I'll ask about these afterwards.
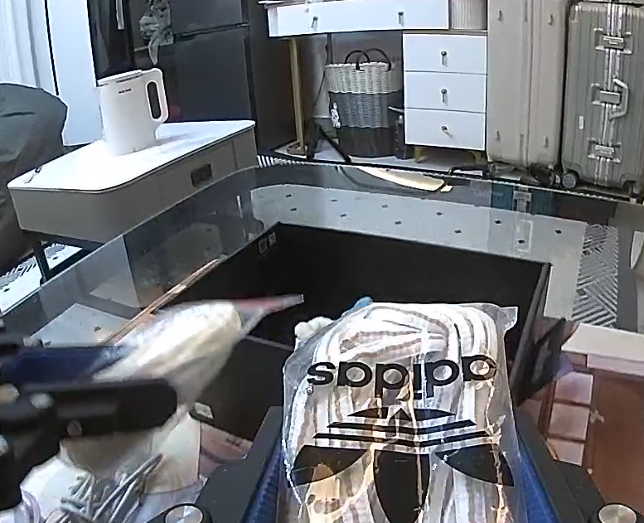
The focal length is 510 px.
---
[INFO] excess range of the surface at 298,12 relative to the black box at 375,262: 1726 millimeters.
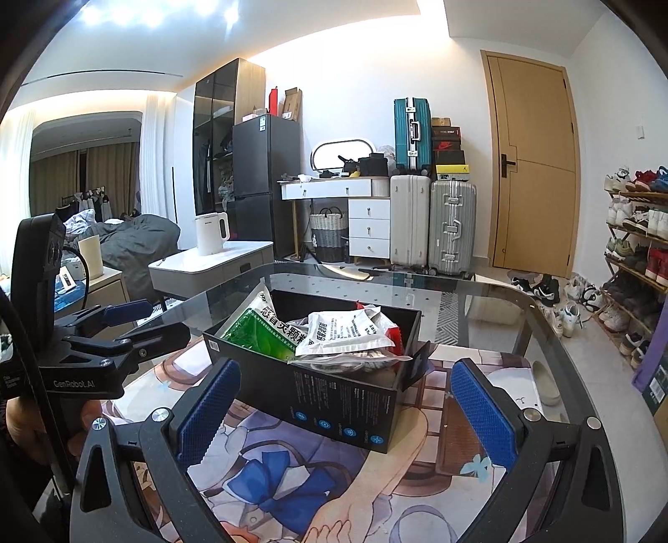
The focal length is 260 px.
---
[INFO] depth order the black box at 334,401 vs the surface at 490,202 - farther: The surface at 490,202.
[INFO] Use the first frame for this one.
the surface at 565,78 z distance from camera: 1641 millimeters.
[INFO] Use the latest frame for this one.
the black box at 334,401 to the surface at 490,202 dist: 2341 millimeters.
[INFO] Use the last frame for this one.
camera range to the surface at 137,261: 1302 millimeters.
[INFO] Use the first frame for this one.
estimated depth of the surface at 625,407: 246 millimeters.
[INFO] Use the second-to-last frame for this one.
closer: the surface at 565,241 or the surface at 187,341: The surface at 187,341.
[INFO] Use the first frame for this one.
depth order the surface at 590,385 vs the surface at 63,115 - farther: The surface at 63,115.
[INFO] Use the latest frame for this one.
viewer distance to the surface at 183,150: 2415 millimeters.
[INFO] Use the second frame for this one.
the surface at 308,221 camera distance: 2418 millimeters.
